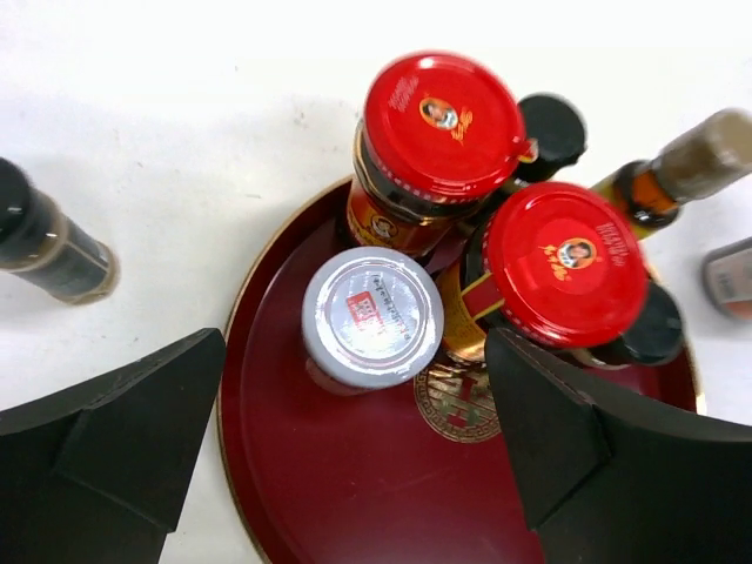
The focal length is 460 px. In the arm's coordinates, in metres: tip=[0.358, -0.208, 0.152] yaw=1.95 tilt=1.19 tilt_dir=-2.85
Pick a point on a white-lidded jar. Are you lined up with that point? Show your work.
White-lidded jar: at (371, 302)
Going straight down, the gripper lands at: (335, 358)
Error right in the picture ≈ 0.015 m
Error up in the picture ≈ 0.023 m
Picture right, in the arm's axes = (cos(yaw), sin(yaw)) = (cos(1.95), sin(1.95)) = (-0.370, 0.929)
Picture up, in the arm's axes = (-sin(yaw), cos(yaw)) = (-0.929, -0.370)
Move = error right * picture right + error up * picture up = 0.015 * (-0.370, 0.929) + 0.023 * (-0.929, -0.370) = (-0.027, 0.005) m
Goal = tip + move = (0.358, -0.208) + (-0.027, 0.005) = (0.331, -0.203) m
Distance to move = sqrt((-0.027)^2 + 0.005^2) = 0.027 m
Lined up (within 0.02 m)? 0.027 >= 0.02, so no
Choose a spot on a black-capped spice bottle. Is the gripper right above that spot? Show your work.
Black-capped spice bottle: at (706, 159)
Going straight down, the gripper lands at: (335, 358)
Error right in the picture ≈ 0.140 m
Error up in the picture ≈ 0.074 m
Picture right, in the arm's axes = (cos(yaw), sin(yaw)) = (cos(1.95), sin(1.95)) = (-0.370, 0.929)
Picture up, in the arm's axes = (-sin(yaw), cos(yaw)) = (-0.929, -0.370)
Move = error right * picture right + error up * picture up = 0.140 * (-0.370, 0.929) + 0.074 * (-0.929, -0.370) = (-0.121, 0.103) m
Goal = tip + move = (0.358, -0.208) + (-0.121, 0.103) = (0.237, -0.105) m
Distance to move = sqrt((-0.121)^2 + 0.103^2) = 0.159 m
Lined up (within 0.02 m)? 0.159 >= 0.02, so no
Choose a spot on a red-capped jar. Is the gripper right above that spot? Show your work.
Red-capped jar: at (552, 269)
Going straight down, the gripper lands at: (335, 358)
Error right in the picture ≈ 0.075 m
Error up in the picture ≈ 0.028 m
Picture right, in the arm's axes = (cos(yaw), sin(yaw)) = (cos(1.95), sin(1.95)) = (-0.370, 0.929)
Picture up, in the arm's axes = (-sin(yaw), cos(yaw)) = (-0.929, -0.370)
Move = error right * picture right + error up * picture up = 0.075 * (-0.370, 0.929) + 0.028 * (-0.929, -0.370) = (-0.054, 0.059) m
Goal = tip + move = (0.358, -0.208) + (-0.054, 0.059) = (0.304, -0.149) m
Distance to move = sqrt((-0.054)^2 + 0.059^2) = 0.080 m
Lined up (within 0.02 m)? 0.080 >= 0.02, so no
